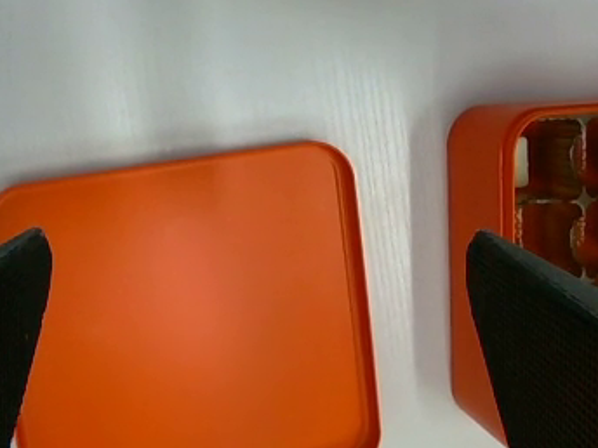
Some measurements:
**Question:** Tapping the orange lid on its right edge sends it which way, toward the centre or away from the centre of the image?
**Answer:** away from the centre

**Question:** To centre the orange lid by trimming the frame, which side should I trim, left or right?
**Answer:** right

